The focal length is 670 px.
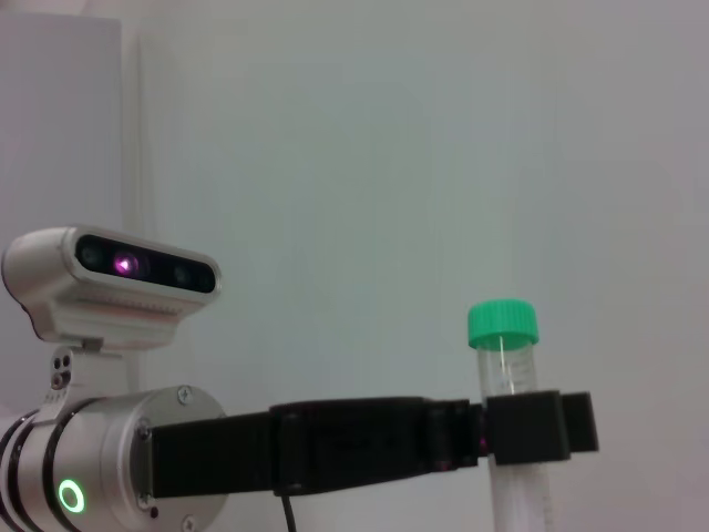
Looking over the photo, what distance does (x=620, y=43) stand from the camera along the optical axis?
0.533m

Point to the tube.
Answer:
[504, 366]

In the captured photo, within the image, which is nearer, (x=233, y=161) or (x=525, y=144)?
(x=525, y=144)

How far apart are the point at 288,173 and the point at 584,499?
1.421 ft

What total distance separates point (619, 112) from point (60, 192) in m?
0.614

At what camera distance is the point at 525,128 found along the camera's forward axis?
22.50 inches

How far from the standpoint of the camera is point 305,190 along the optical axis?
71.3 cm

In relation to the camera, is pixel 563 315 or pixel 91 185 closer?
pixel 563 315

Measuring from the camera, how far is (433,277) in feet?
1.999

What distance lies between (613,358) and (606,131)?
0.176 metres

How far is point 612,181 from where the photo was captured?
518mm

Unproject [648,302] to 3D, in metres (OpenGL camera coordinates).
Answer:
(0.207, -0.025, -0.488)

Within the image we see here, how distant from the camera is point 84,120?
2.719ft

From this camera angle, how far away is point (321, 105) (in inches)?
28.05

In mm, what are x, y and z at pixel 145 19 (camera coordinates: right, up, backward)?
(-299, 343, -937)

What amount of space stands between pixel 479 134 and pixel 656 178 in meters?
0.160

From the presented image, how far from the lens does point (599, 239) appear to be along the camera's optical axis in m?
0.518
